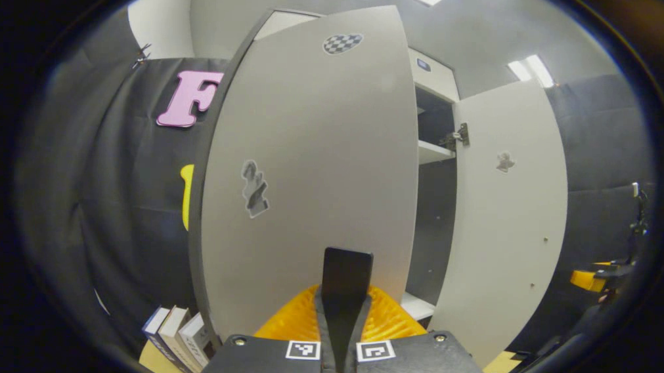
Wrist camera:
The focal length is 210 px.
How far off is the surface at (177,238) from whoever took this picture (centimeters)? 13.3 cm
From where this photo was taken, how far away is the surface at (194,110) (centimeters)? 15.1 cm
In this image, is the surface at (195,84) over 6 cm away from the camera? yes
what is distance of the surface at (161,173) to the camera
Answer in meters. 0.130 m
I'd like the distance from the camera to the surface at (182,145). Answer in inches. 5.5 in
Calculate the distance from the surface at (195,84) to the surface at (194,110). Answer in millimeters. 32 mm
